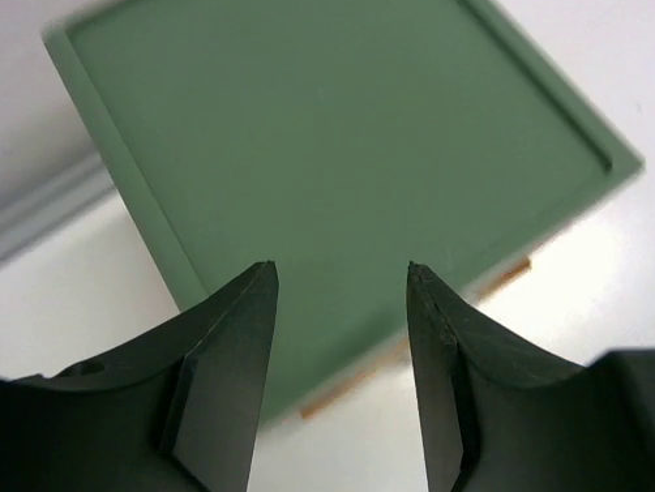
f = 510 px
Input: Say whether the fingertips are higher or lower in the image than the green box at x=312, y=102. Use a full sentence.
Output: The fingertips are lower in the image.
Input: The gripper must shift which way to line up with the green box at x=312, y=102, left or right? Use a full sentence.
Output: For alignment with the green box at x=312, y=102, the direction of travel is left.
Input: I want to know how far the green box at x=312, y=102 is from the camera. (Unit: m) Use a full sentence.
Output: From the viewpoint of this photo, the green box at x=312, y=102 is 0.22 m away.
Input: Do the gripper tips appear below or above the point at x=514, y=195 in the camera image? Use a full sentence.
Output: In the camera image, the gripper tips are below the point at x=514, y=195.
